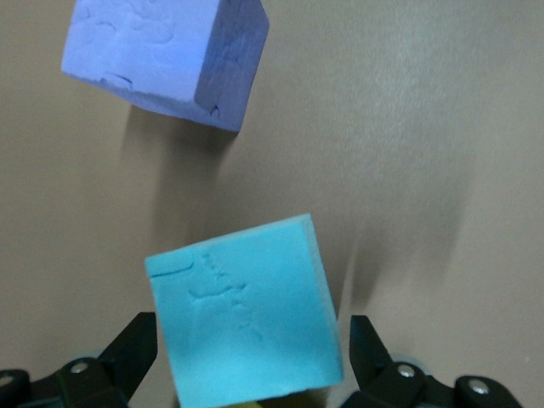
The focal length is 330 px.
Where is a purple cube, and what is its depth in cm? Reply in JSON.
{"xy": [167, 55], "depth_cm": 12.0}
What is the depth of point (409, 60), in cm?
16.0
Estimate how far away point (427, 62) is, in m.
0.158
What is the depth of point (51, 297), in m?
0.199
